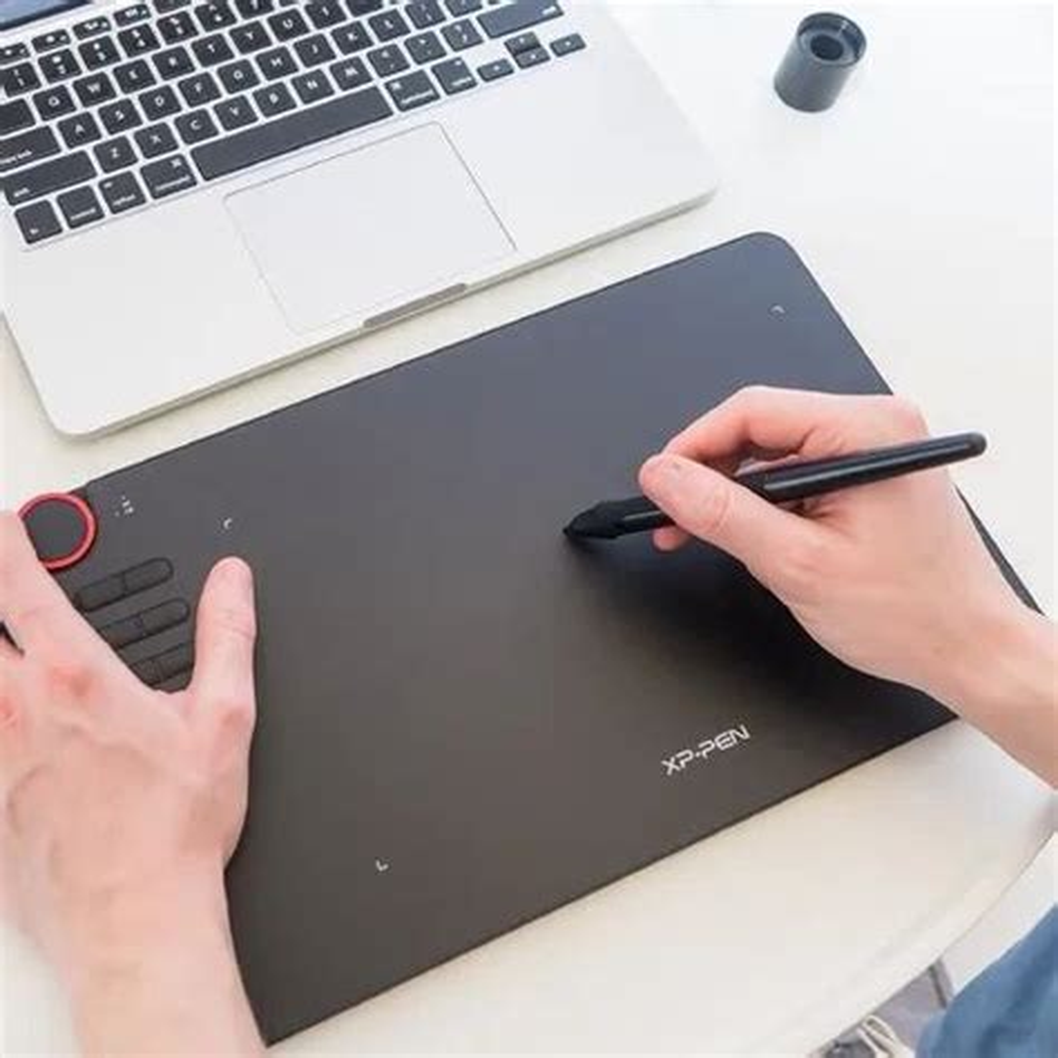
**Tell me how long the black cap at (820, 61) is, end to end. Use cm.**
Roughly 4.9 cm.

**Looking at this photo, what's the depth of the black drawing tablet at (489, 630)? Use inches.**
Roughly 31.8 in.

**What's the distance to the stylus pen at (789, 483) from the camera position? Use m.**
About 0.781 m.

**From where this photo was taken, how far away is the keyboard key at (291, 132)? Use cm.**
Somewhere near 89.1 cm.

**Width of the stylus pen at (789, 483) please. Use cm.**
That'd be about 1.4 cm.

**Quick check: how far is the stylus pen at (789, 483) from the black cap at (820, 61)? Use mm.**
Roughly 253 mm in a straight line.

